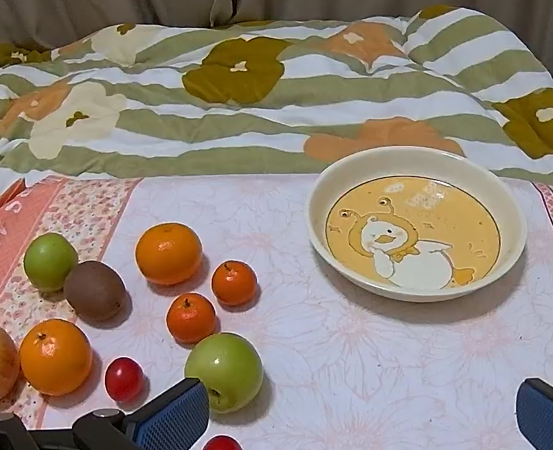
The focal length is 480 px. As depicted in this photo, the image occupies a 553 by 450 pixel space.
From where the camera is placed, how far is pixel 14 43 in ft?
4.981

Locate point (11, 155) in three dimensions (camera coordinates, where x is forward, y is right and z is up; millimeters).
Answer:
(996, -622, 170)

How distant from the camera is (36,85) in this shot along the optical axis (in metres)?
1.272

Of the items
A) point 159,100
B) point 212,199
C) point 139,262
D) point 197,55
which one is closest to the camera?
point 139,262

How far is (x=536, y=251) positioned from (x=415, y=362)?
176 millimetres

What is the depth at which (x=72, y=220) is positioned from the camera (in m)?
0.512

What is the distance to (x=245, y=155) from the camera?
0.864 m

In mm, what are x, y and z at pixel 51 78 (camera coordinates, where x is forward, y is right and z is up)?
(1312, -695, 447)

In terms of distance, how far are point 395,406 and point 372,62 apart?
993 mm

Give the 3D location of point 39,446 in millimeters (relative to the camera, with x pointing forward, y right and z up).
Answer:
(80, -49, -41)

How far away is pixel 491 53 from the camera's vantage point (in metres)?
1.036

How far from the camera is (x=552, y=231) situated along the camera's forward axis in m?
0.425

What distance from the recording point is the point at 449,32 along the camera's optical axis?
1112 mm

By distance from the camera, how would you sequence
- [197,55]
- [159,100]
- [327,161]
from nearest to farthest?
[327,161] < [159,100] < [197,55]

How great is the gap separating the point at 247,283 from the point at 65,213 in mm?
266

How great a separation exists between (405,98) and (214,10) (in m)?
0.687

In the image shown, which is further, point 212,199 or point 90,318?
point 212,199

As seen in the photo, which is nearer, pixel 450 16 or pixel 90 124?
pixel 90 124

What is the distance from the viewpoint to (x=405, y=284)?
1.281 ft

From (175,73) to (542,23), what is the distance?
111.8 cm

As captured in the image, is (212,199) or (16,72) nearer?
(212,199)

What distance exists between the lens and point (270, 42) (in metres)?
1.117

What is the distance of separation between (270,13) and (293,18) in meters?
0.073
